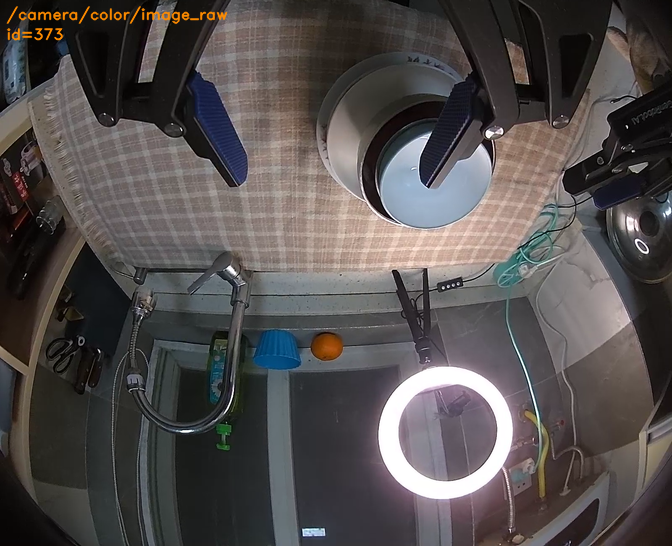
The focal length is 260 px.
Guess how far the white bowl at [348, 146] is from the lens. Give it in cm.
26.3 cm
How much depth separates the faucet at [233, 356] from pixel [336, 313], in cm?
23.3 cm
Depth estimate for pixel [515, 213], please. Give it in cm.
41.5 cm
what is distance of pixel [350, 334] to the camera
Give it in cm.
61.6 cm
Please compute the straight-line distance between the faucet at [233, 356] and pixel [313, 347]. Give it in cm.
23.8 cm
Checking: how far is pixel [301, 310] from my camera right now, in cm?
60.0 cm
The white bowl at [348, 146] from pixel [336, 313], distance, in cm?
42.8 cm
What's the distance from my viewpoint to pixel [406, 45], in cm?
21.6 cm
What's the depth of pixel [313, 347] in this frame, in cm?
57.4 cm
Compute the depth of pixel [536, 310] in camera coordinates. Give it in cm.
61.4 cm
